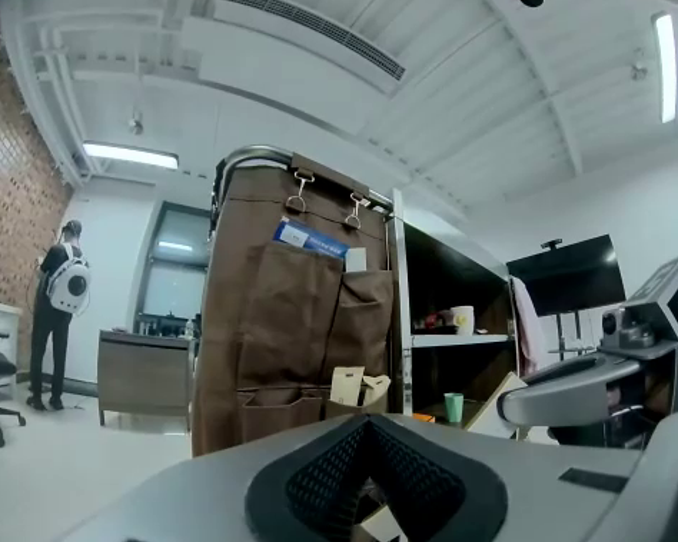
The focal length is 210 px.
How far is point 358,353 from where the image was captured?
11.72 inches

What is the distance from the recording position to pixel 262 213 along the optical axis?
313mm

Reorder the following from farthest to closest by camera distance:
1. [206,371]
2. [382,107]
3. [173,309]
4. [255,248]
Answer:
[173,309], [382,107], [255,248], [206,371]

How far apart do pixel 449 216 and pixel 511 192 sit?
3.717 feet

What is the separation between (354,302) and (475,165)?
3.283m

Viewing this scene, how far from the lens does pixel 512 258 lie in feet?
9.408

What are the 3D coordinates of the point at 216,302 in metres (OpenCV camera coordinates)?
(-0.154, 0.035, 0.257)

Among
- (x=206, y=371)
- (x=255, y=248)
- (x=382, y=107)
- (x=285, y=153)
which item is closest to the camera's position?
(x=206, y=371)

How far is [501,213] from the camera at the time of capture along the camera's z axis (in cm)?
316.0

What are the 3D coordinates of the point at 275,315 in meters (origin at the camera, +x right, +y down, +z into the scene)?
(-0.077, 0.052, 0.254)

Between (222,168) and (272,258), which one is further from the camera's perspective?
(222,168)

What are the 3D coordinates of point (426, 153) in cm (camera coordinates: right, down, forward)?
(106.5, -153.8, 250.6)

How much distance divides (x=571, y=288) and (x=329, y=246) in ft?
11.633

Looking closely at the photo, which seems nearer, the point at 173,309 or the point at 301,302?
the point at 301,302

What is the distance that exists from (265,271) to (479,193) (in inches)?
153.55

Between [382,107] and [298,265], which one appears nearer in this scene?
[298,265]

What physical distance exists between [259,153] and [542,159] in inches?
141.53

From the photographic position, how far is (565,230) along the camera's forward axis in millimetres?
2207

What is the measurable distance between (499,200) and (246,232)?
4.207 metres

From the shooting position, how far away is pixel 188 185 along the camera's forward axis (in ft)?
8.782

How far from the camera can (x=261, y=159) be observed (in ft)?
1.096

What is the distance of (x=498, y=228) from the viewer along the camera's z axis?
124.63 inches

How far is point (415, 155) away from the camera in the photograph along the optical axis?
2.560 m
